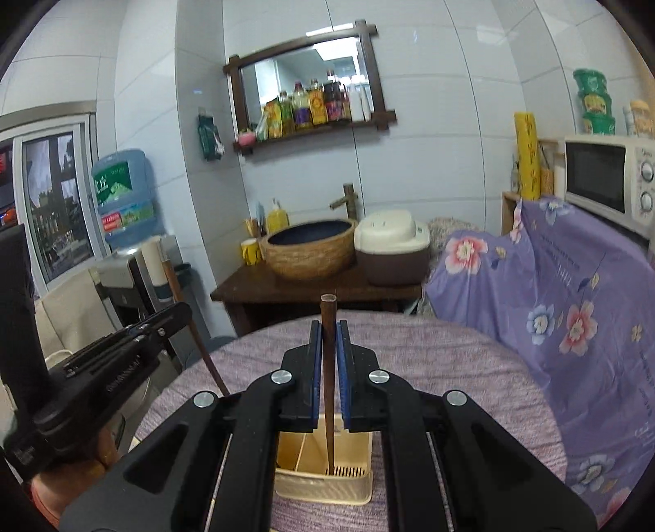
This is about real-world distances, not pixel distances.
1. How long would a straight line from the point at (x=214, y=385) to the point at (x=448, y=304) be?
~66.3 cm
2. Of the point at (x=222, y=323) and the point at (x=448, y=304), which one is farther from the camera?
The point at (x=222, y=323) is more distant.
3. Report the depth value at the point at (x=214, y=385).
About 46.3 cm.
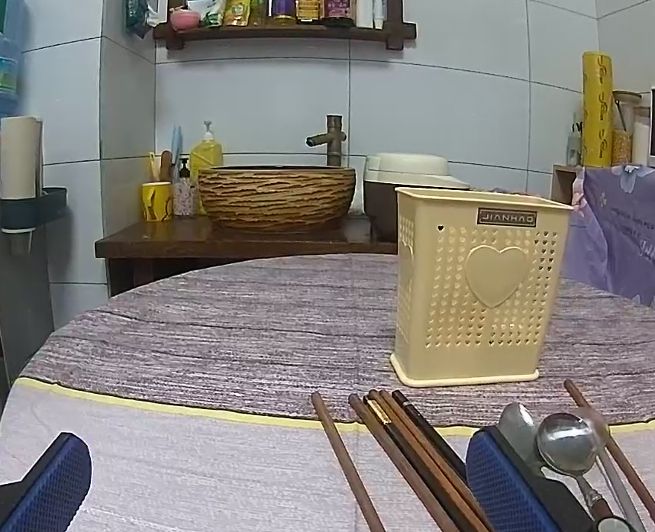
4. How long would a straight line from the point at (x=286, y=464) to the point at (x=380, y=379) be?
~13.8 cm
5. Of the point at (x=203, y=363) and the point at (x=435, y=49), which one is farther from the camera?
The point at (x=435, y=49) is more distant.
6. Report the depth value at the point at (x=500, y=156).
About 141.7 cm.
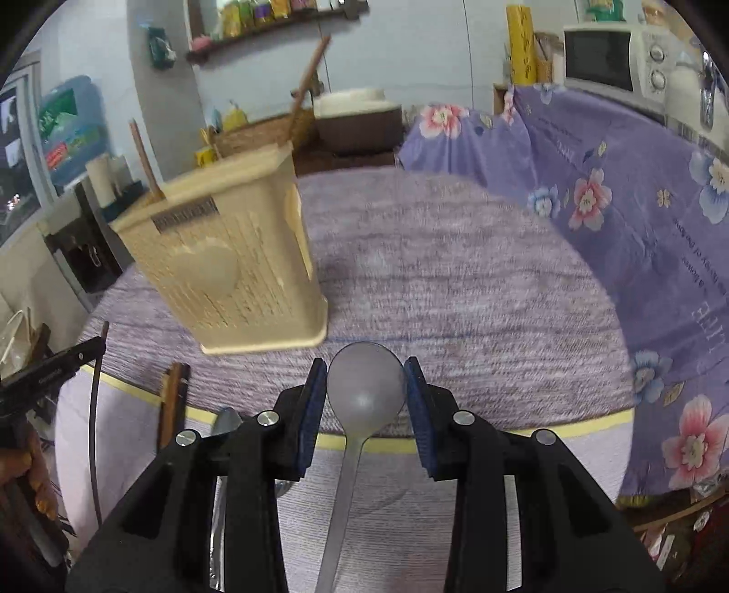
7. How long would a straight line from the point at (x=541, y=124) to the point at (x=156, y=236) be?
~97.6 cm
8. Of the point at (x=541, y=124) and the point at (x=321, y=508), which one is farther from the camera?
The point at (x=541, y=124) is more distant.
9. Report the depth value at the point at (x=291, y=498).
About 14.4 cm.
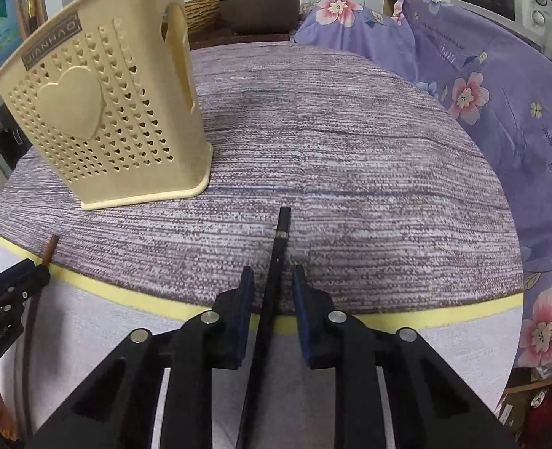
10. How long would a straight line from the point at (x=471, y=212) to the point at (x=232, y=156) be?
~21.3 cm
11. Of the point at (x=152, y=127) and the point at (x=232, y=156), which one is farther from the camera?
The point at (x=232, y=156) is more distant.
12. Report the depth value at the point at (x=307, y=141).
About 19.5 cm.
